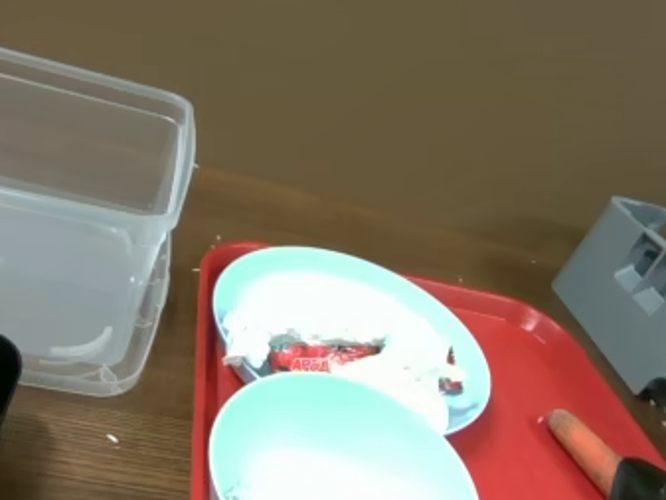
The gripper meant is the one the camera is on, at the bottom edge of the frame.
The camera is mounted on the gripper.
[INFO] the carrot at column 597, row 459 lateral side relative to the gripper: Right.
[INFO] the carrot at column 597, row 459 distance along gripper axis: 0.219 metres.
